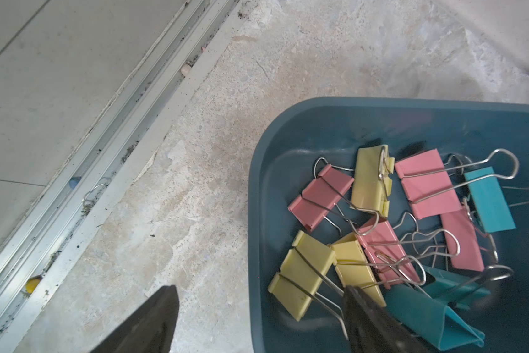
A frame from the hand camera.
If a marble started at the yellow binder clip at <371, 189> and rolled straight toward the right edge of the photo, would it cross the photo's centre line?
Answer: No.
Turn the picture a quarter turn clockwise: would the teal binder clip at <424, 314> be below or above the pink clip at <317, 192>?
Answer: Below.
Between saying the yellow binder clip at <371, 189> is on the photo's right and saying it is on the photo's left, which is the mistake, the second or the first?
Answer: The second.
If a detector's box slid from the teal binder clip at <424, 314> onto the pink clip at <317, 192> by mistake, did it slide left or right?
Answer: Left.
